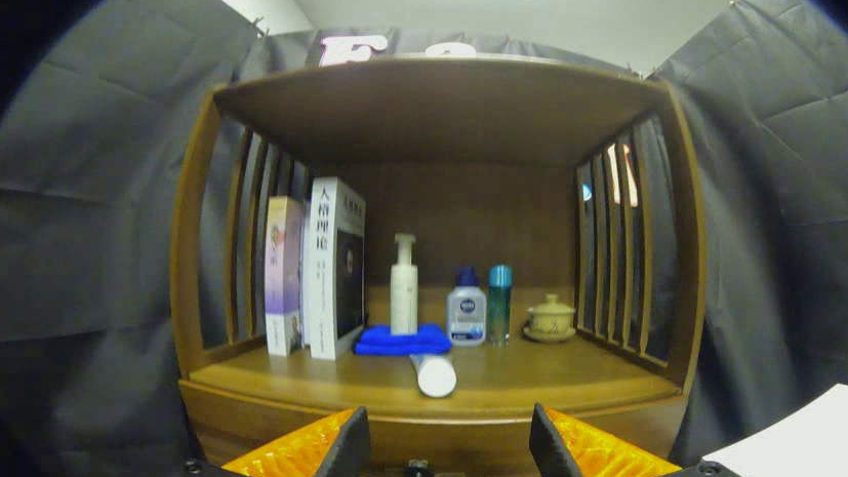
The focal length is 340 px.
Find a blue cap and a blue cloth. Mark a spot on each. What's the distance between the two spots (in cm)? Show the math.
Blue cap: pixel (498, 275), depth: about 51.1 cm
Blue cloth: pixel (426, 342), depth: about 45.8 cm
Offset across the image: about 15.1 cm
Depth offset = 51.1 - 45.8 = 5.3 cm
Total distance = sqrt(offset across the image^2 + depth offset^2) = sqrt(15.1^2 + 5.3^2) = 16.0 cm
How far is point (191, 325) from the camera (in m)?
0.28
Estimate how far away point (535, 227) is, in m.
0.61
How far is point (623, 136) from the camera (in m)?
0.42
